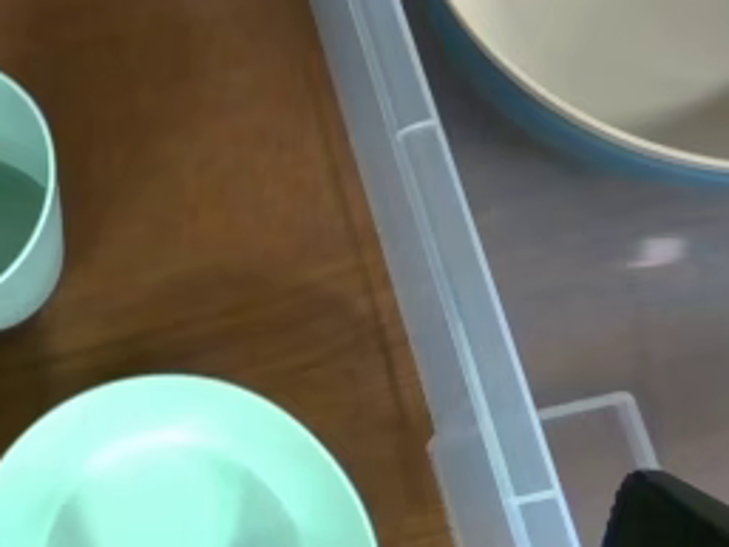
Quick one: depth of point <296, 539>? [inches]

Depth: 12.2in.

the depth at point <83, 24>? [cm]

34.8cm from the camera.

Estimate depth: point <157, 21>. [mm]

Its depth is about 353mm.

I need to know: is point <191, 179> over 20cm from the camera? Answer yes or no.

yes

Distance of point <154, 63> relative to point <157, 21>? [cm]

Looks like 1.9cm.

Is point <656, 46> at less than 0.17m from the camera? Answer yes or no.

no

